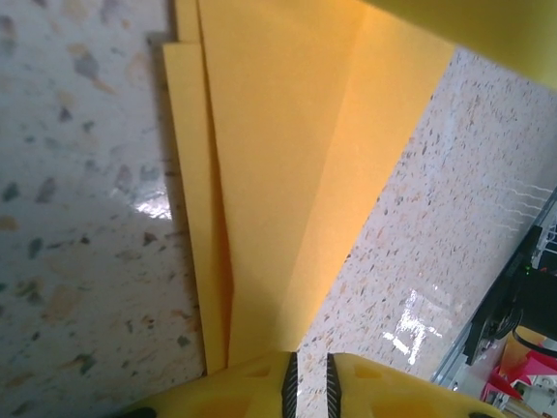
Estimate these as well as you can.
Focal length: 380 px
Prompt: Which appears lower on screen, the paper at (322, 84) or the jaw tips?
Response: The jaw tips are lower in the image.

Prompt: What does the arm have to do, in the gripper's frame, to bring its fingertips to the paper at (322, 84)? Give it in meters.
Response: 0.002 m right, 0.065 m up and 0.009 m forward to get there.

